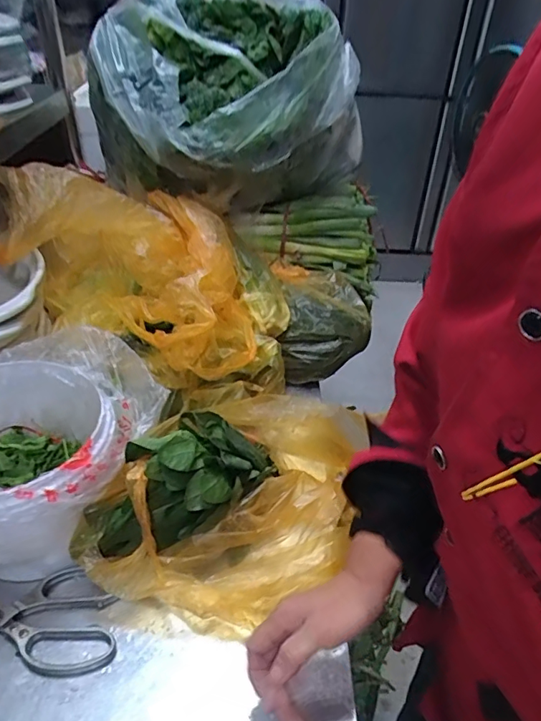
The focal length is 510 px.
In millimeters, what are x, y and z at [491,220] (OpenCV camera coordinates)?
(105, -65, 248)

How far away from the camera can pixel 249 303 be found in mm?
769

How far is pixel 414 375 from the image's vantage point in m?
0.450

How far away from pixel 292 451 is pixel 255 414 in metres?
0.069

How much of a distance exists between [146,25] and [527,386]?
1.043m

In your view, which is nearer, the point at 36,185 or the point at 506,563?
the point at 506,563

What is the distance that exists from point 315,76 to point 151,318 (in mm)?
533

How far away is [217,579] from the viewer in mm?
487

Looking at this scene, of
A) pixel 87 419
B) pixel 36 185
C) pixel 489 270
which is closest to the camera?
pixel 489 270

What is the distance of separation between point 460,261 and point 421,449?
21.2 centimetres

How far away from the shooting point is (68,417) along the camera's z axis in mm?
609

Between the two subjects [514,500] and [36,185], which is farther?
[36,185]

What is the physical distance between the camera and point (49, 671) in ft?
1.543

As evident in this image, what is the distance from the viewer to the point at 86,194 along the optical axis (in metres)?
0.842

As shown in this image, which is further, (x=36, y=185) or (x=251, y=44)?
(x=251, y=44)

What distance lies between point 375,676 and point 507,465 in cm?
58.1

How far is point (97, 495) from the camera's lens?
1.637 feet

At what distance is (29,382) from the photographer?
606 millimetres

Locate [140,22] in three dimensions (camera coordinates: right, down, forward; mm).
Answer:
(-229, -591, 989)

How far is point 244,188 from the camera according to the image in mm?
956

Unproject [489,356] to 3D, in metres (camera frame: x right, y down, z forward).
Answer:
(0.105, -0.001, 0.242)

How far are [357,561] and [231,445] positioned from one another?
0.212 metres

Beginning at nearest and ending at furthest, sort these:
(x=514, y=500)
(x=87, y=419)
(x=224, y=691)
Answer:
(x=514, y=500) < (x=224, y=691) < (x=87, y=419)
